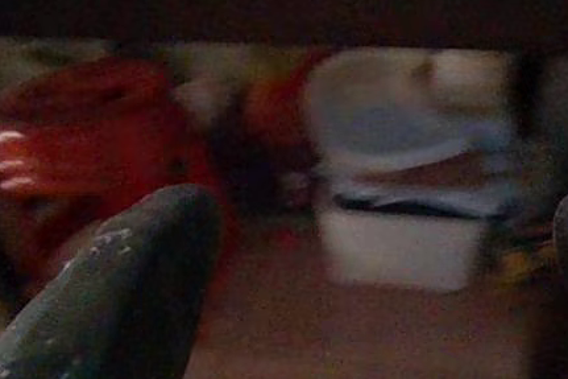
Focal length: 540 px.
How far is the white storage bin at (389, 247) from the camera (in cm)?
100.2
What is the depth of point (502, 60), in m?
1.025
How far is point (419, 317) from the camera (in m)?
1.021
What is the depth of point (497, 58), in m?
1.023
